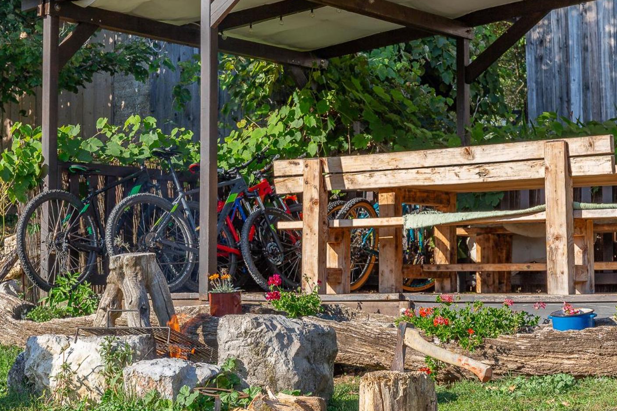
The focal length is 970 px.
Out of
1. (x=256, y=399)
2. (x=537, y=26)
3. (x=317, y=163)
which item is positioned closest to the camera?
(x=256, y=399)

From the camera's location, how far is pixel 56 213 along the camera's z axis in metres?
9.29

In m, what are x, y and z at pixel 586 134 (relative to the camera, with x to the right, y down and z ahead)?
(2.65, -0.68, 9.20)

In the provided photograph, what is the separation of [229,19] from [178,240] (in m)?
2.42

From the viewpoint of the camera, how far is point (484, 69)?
34.7ft

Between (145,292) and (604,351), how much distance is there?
3414 mm

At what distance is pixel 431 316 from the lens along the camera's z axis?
6521mm

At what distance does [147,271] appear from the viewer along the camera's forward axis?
7.51m

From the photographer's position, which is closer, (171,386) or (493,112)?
(171,386)

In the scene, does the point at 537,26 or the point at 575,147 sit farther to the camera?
the point at 537,26

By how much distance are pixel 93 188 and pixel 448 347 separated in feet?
15.2

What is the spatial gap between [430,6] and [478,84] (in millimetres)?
5090

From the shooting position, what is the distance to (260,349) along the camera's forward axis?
5960mm

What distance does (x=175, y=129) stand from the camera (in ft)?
37.3

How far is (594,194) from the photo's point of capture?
949 cm

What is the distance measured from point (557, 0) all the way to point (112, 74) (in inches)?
294

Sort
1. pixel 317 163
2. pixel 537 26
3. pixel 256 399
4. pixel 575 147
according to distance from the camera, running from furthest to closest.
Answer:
pixel 537 26
pixel 317 163
pixel 575 147
pixel 256 399

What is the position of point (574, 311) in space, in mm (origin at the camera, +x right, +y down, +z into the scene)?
(1701, 677, 6178)

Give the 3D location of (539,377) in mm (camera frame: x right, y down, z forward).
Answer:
(1457, 1083, 6096)

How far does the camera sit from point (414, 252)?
10541 millimetres

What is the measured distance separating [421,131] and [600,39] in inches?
159

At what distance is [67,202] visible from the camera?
9.38 meters

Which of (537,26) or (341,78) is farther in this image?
(537,26)
